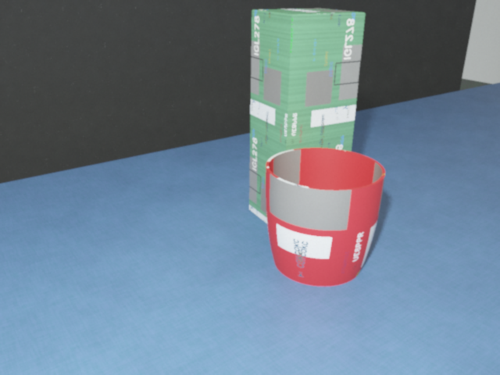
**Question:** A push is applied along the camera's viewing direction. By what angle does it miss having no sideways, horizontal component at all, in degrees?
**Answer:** 67°

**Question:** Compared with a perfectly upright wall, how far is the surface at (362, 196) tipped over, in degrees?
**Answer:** 0°

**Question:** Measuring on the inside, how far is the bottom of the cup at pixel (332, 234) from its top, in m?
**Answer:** 0.08 m

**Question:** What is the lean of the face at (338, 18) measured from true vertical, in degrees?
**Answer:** 1°

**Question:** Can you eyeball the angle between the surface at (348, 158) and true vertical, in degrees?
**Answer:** 0°

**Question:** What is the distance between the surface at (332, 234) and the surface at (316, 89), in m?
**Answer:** 0.13 m

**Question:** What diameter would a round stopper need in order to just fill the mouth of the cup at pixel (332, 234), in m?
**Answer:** 0.08 m

